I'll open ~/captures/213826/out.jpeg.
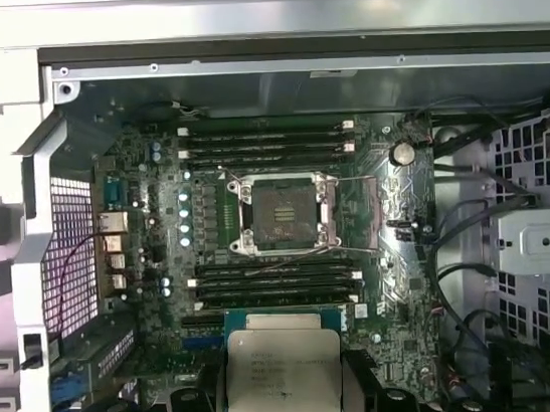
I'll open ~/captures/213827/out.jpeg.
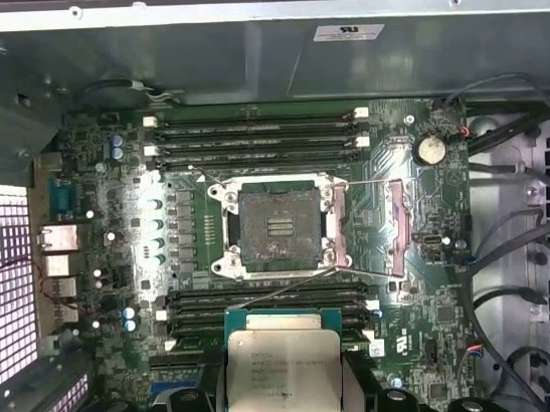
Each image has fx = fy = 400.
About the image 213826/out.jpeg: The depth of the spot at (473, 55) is 23.0 cm.
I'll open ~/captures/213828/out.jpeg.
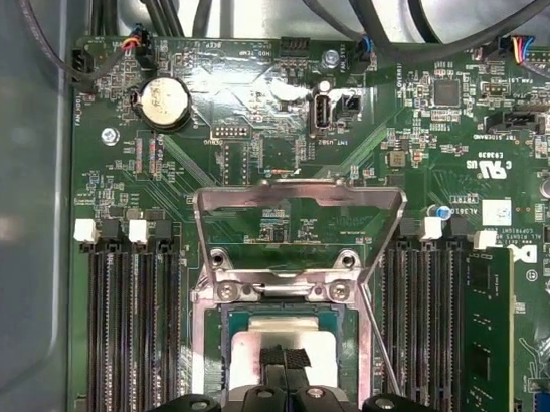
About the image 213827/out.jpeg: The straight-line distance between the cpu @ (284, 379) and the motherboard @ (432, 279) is 19.5 cm.
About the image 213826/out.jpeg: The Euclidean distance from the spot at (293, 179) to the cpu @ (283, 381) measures 24.4 cm.
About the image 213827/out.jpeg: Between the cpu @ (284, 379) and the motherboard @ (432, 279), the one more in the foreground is the cpu.
